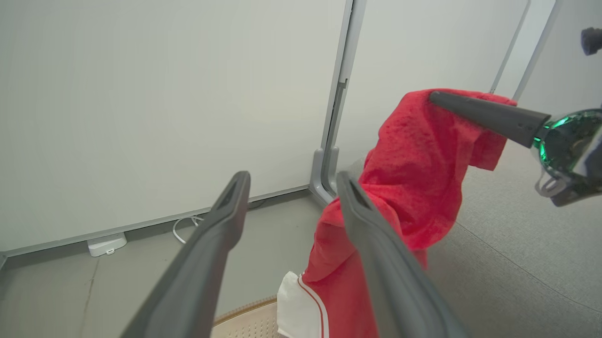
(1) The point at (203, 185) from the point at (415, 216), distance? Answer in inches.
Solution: around 25.9 in
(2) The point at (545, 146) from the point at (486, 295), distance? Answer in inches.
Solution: around 13.5 in
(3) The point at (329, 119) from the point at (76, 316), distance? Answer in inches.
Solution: around 35.1 in
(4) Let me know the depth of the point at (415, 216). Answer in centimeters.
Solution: around 20.3 cm
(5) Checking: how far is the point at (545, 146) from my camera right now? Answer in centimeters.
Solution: around 13.8 cm
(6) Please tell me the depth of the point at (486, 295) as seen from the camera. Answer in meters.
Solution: around 0.352 m
